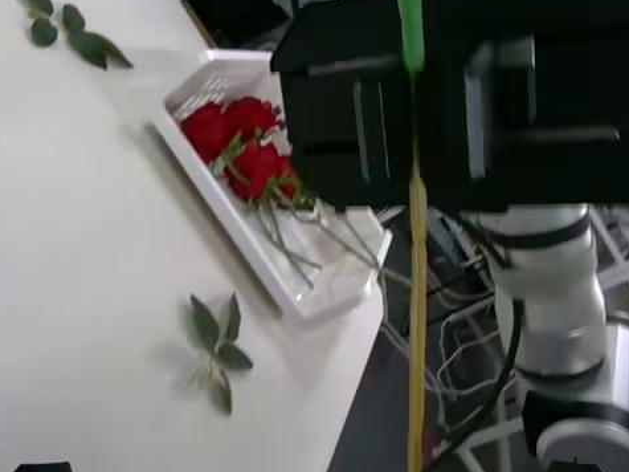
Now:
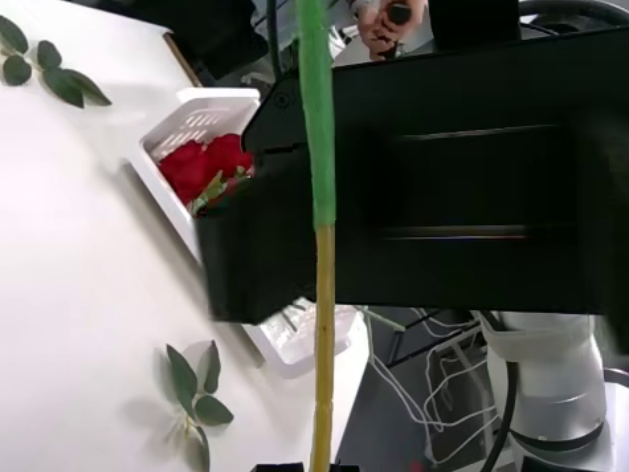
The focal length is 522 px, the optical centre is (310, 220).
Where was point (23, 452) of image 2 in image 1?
[63, 383]
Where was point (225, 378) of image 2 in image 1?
[245, 329]
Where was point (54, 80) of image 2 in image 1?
[79, 42]
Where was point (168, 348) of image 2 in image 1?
[192, 297]
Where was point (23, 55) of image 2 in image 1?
[49, 17]
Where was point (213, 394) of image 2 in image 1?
[234, 342]
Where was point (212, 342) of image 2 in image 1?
[233, 295]
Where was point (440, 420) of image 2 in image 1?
[453, 388]
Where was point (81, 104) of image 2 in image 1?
[105, 66]
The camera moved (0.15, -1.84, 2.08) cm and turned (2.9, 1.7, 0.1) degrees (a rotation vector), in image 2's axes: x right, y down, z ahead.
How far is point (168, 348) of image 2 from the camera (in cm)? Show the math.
In image 1: (192, 297)
Lens distortion: small
Corrected for the turn = (192, 297) rotated by (-2.9, -1.7, -0.1) degrees = (175, 325)
Parallax in y = 325 − 348 = -23 px
Pixels from centre = 325 − 220 = 105 px
Depth = (focal length × move down − pixels from centre × move ahead) ÷ parallax = (522 × (-1.84) − 105 × 2.08) ÷ (-23) = (-960.48 − 218.4) ÷ (-23) = -1178.88 ÷ (-23) = 51.3 cm
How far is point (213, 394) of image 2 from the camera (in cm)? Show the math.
In image 1: (234, 342)
Lens distortion: small
Corrected for the turn = (234, 342) rotated by (-2.9, -1.7, -0.1) degrees = (217, 371)
Parallax in y = 371 − 394 = -23 px
Pixels from centre = 371 − 220 = 151 px
Depth = (focal length × move down − pixels from centre × move ahead) ÷ parallax = (522 × (-1.84) − 151 × 2.08) ÷ (-23) = (-960.48 − 314.08) ÷ (-23) = -1274.56 ÷ (-23) = 55.4 cm
